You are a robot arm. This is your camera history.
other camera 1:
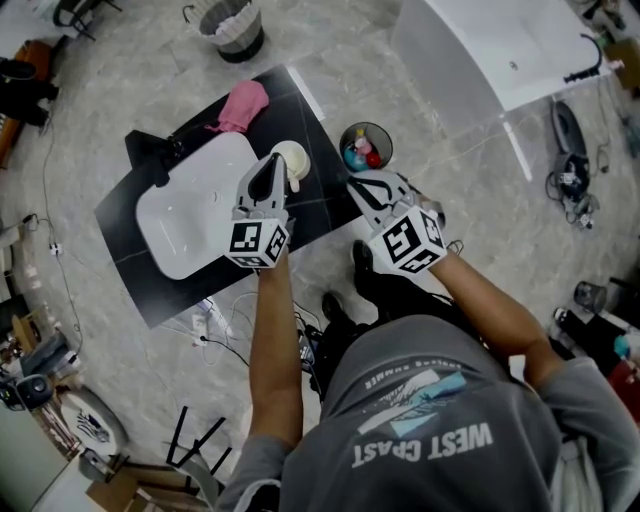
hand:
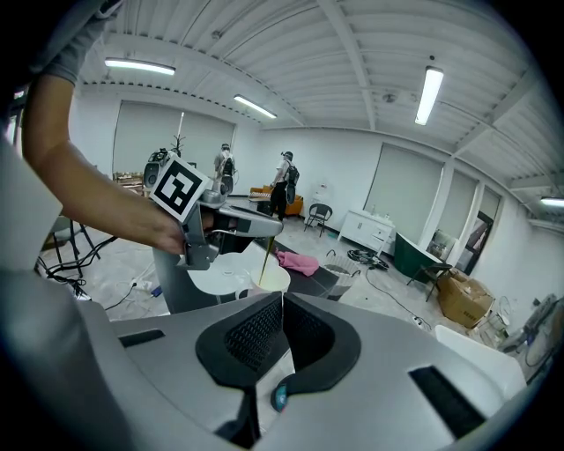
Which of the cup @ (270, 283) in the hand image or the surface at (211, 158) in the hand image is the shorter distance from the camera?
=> the cup @ (270, 283) in the hand image
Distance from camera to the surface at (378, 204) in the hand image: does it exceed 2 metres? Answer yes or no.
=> yes
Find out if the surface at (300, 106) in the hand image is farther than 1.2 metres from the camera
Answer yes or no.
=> yes
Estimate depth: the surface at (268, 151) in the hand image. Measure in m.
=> 4.30 metres
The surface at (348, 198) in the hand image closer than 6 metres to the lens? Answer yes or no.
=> yes
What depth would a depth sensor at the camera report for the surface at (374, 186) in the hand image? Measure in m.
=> 2.79 metres
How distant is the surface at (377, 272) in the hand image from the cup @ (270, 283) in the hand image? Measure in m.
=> 2.50 metres
